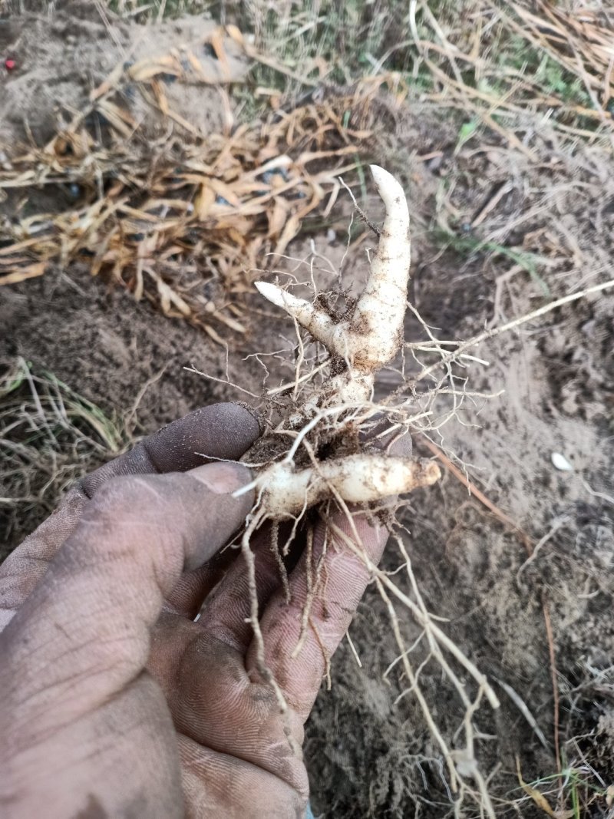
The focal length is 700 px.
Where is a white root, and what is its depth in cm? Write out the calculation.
Pixel: (370, 308)
Endpoints: (329, 402), (400, 184)
Apparent size = √((400 − 329)² + (402 − 184)²) = 229 px
True size ≈ 5.6 cm
Depth = focal length × true size / apparent size = 700 × 5.6 / 229 = 17.1 cm
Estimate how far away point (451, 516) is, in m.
0.204
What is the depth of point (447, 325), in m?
0.218
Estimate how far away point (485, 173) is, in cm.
23.2
